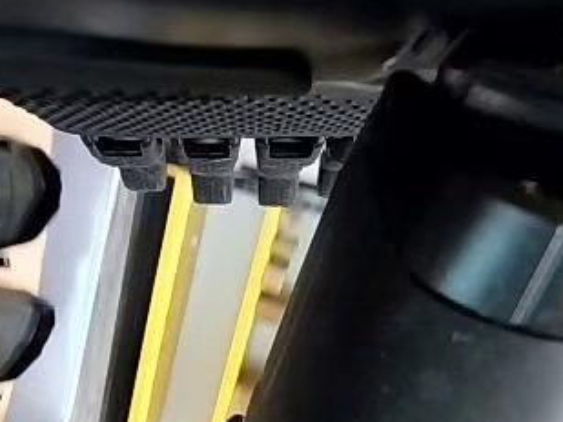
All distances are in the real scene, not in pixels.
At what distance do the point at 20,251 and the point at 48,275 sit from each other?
0.123 meters

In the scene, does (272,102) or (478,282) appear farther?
(272,102)

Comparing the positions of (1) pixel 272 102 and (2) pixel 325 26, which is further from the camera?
(1) pixel 272 102

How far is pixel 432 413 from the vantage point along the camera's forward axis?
6.1cm

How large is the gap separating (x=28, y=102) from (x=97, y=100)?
0.012m

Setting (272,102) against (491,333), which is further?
(272,102)

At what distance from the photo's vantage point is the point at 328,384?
0.065 meters

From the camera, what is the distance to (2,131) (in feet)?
2.055

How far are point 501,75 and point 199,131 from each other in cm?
5.5

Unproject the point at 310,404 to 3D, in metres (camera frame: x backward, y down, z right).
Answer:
(-0.067, 0.024, 0.004)

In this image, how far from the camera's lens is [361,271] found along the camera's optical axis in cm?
6.1

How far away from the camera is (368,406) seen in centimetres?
6.2

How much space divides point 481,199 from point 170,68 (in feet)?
0.114

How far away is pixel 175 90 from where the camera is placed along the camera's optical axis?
0.216 ft

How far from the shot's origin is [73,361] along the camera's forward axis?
824 millimetres

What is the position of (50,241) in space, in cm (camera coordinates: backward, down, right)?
(-79.3, 4.4, -33.6)

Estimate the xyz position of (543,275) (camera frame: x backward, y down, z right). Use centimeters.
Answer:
(-5.3, 0.6, 2.5)

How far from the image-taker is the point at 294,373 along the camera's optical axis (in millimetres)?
69

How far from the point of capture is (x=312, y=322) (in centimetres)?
6.7
